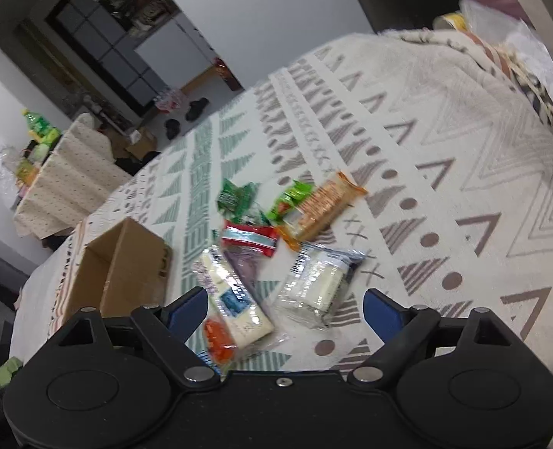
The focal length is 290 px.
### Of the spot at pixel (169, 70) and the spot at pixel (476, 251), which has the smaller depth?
the spot at pixel (476, 251)

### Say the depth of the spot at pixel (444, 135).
~27.0 cm

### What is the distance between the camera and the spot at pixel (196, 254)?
~40.8 cm

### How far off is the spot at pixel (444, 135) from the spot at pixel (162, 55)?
~276.5 cm

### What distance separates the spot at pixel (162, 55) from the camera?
~222.0 cm

